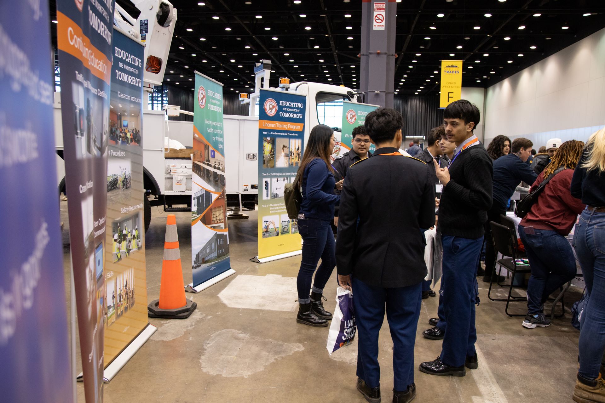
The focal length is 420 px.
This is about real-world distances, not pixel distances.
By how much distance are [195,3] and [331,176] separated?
1117 cm

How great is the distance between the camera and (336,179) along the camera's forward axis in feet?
15.5

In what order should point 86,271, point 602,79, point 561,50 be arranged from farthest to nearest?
1. point 561,50
2. point 602,79
3. point 86,271

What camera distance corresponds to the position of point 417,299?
243 cm

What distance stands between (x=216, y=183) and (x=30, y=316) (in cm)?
423

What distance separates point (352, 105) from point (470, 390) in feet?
17.3

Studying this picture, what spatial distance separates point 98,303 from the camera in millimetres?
1518

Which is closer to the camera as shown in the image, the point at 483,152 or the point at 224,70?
the point at 483,152

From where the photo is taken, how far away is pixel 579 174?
277 cm

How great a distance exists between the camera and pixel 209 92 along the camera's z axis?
4648 millimetres

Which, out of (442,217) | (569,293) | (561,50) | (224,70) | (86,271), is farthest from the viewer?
(224,70)

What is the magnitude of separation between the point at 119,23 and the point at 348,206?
15.8 feet

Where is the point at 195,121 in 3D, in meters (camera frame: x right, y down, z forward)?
(-1.12, -0.84, 4.44)

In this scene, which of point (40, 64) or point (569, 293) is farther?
point (569, 293)

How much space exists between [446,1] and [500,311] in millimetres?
10676

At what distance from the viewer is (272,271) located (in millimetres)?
5531

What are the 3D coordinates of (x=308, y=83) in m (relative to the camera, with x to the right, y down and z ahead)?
(0.10, -2.04, 7.29)

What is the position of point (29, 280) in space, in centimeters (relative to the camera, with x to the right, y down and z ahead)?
(-46, 14, 72)

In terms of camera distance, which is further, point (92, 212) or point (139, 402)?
point (139, 402)

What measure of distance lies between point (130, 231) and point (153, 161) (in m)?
3.22

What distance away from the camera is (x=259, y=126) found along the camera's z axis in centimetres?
559

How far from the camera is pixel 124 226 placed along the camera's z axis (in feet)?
10.1

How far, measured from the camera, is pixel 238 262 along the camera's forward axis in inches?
235
